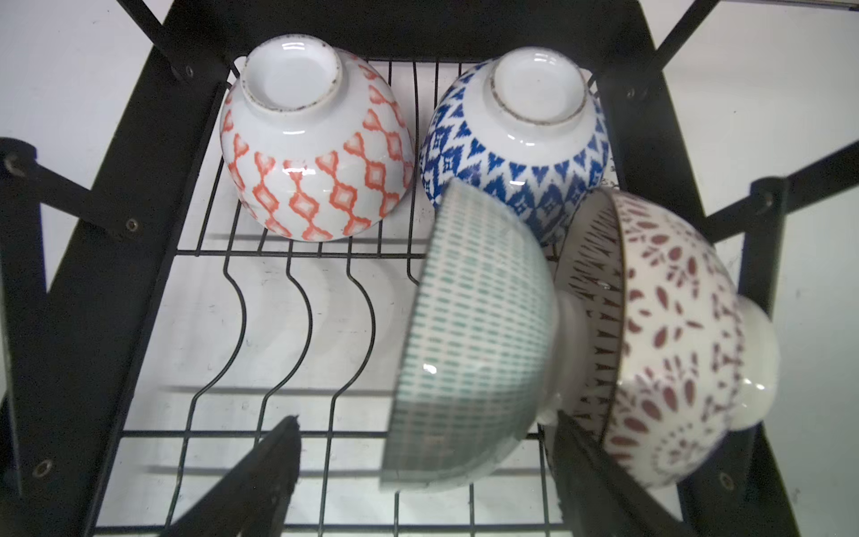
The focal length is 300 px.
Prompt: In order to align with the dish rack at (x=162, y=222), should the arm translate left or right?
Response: Should be left.

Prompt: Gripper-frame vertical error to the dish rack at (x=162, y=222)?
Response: Move the gripper 3.2 cm up.

